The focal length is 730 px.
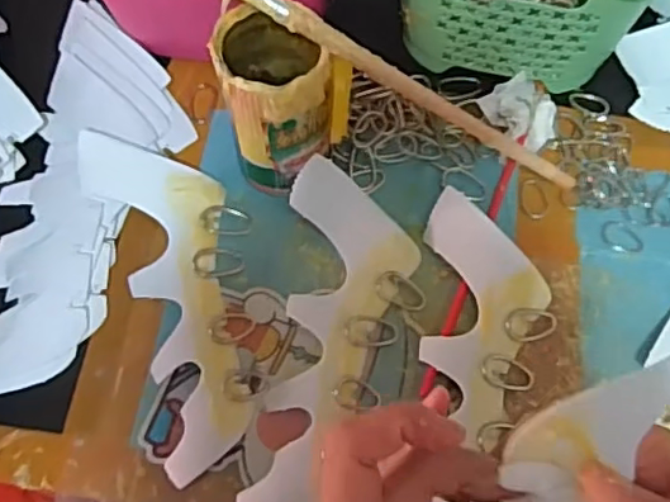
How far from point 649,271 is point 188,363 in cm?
30.8

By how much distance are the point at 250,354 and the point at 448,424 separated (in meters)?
0.238

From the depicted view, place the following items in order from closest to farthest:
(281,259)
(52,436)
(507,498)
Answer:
1. (507,498)
2. (52,436)
3. (281,259)

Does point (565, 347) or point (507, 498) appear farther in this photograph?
point (565, 347)

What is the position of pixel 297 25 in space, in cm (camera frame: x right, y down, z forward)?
(-2.0, -12.1, 39.2)

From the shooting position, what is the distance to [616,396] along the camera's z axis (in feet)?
0.767

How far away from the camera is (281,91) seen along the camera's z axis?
1.297 feet

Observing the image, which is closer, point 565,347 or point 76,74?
point 565,347

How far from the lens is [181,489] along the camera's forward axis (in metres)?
0.424

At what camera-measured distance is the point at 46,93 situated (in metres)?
0.537

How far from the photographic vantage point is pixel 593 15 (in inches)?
17.87

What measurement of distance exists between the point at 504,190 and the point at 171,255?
0.753 feet

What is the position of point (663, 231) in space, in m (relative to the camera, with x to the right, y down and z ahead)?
(0.224, -0.013, 0.495)

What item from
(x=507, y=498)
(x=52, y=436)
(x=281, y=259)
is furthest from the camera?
(x=281, y=259)

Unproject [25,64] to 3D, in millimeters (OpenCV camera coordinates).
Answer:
(-227, -137, 540)

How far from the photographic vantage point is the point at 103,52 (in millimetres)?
532

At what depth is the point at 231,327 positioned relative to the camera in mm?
464

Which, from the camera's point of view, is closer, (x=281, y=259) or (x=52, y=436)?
(x=52, y=436)

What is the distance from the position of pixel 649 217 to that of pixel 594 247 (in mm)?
46

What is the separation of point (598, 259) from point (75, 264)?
0.345 metres

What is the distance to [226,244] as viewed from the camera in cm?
48.2

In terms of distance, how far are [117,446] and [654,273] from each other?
36.2 centimetres

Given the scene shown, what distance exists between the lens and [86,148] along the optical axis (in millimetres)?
492
